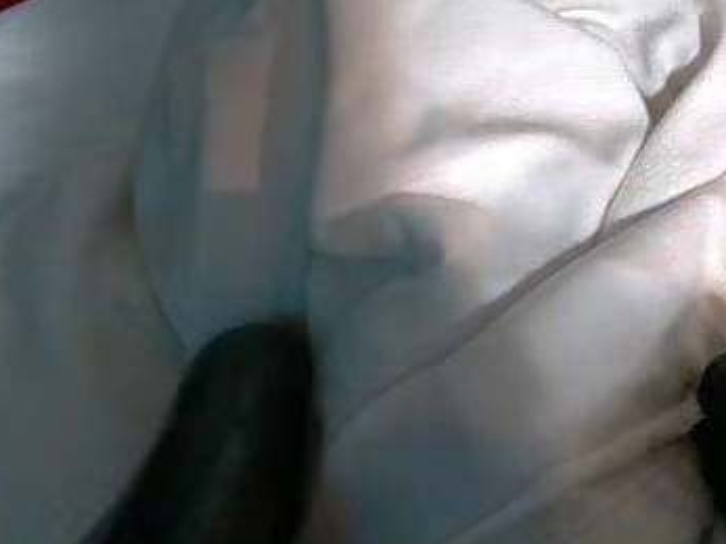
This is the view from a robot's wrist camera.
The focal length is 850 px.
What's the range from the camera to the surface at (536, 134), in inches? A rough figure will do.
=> About 4 in
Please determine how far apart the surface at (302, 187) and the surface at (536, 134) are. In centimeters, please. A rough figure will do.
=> About 3 cm
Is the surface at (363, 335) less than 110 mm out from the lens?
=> Yes
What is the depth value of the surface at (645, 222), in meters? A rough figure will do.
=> About 0.10 m
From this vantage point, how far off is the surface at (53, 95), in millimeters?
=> About 185 mm
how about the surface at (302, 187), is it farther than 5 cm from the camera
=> Yes
